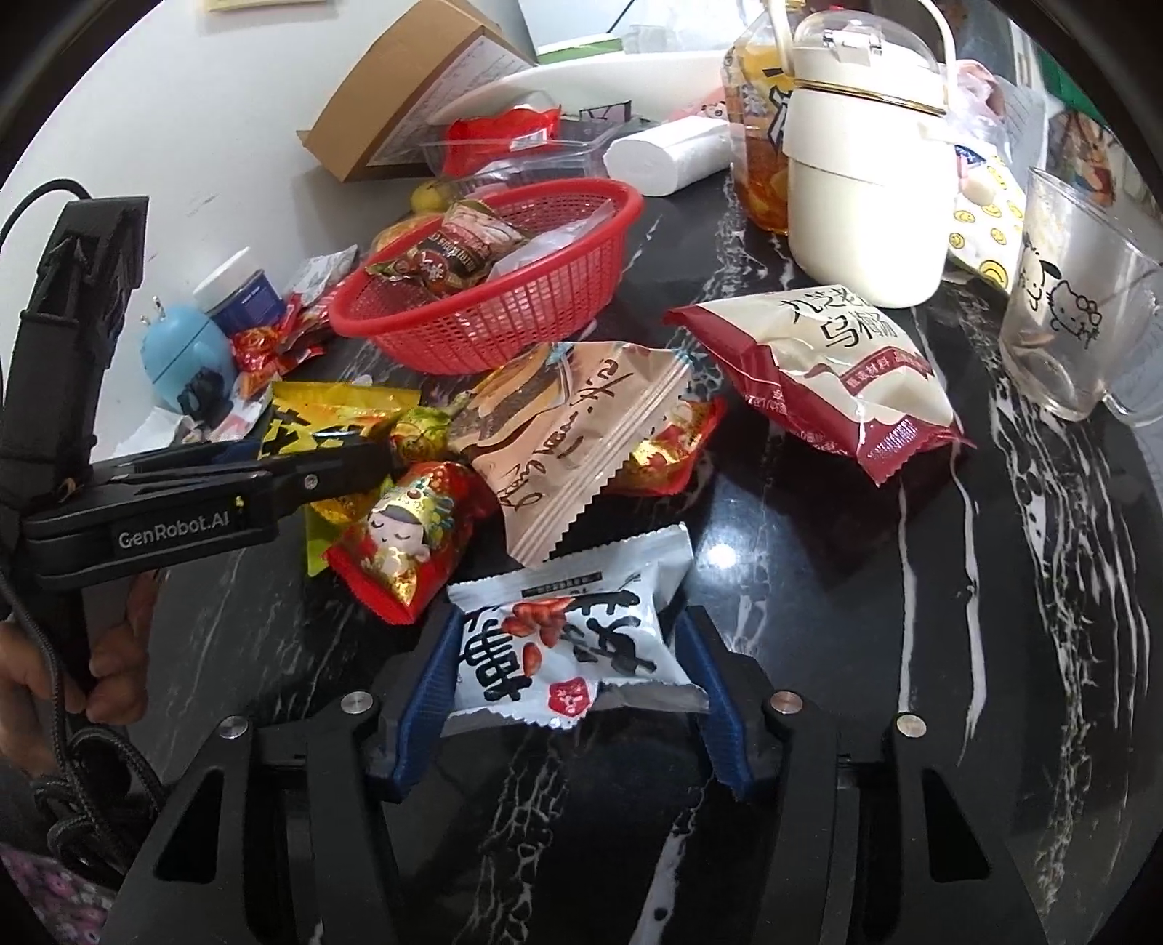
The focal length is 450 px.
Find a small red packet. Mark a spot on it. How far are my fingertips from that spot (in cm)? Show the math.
Where the fingertips would meet: pixel (575, 619), depth ≈ 12.9 cm
Small red packet: pixel (397, 556), depth ≈ 12.7 cm
Ahead = object depth - fingertip depth = 12.7 - 12.9 = -0.2 cm
Right of the fingertips ≈ -5.3 cm
Down from the fingertips ≈ -1.9 cm
Distance = √(ahead² + right² + down²) = √((-0.2)² + (-5.3)² + (-1.9)²) = 5.6 cm
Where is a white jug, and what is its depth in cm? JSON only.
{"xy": [874, 224], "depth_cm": 14.6}
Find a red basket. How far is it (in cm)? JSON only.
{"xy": [466, 333], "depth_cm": 17.3}
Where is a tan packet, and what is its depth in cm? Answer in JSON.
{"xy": [551, 424], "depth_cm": 12.5}
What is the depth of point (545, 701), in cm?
9.8
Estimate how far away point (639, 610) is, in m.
0.102
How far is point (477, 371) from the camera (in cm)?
20.8
